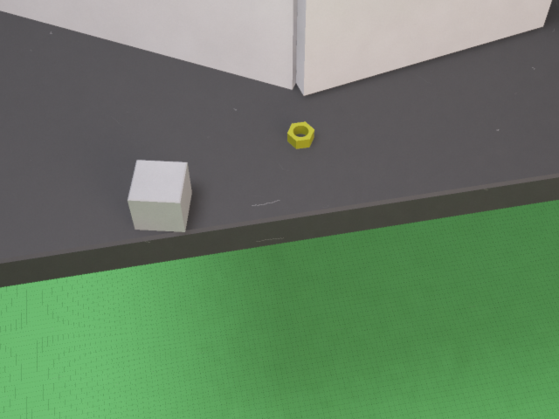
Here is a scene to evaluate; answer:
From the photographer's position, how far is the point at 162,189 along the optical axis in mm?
478

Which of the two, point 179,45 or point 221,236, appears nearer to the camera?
point 221,236

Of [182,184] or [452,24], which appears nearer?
[182,184]

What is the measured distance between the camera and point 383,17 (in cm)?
53.6

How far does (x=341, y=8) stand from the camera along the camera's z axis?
0.514 meters

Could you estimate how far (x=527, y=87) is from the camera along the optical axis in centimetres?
57.3

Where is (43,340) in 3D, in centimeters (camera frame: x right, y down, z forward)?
(-44.2, 24.6, 149.3)

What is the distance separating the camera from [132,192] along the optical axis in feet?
1.565

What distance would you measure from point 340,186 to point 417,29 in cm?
13.0

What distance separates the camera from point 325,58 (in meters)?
0.545

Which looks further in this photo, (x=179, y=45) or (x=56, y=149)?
(x=179, y=45)

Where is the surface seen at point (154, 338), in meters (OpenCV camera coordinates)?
(-0.235, 0.241, 1.495)

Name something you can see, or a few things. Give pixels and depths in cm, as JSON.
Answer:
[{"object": "cube", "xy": [160, 195], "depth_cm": 47.5}]

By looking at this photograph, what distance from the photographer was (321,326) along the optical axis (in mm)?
1509

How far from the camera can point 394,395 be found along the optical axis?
1.423 meters

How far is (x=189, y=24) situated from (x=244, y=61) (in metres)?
0.046

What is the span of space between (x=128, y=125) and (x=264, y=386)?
963 millimetres

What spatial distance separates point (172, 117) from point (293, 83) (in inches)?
3.55
